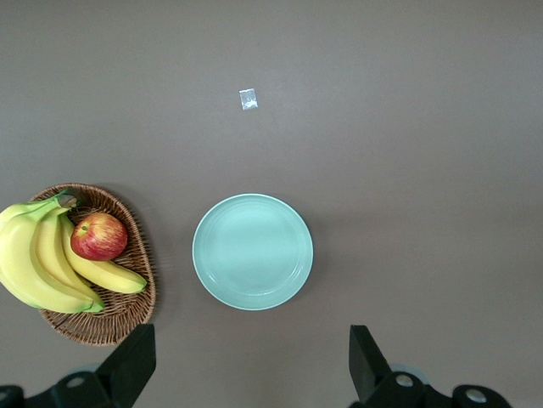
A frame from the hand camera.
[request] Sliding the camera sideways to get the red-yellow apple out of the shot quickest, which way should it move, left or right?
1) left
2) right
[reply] 2
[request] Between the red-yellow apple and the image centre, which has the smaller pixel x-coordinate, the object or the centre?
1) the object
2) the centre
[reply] 1
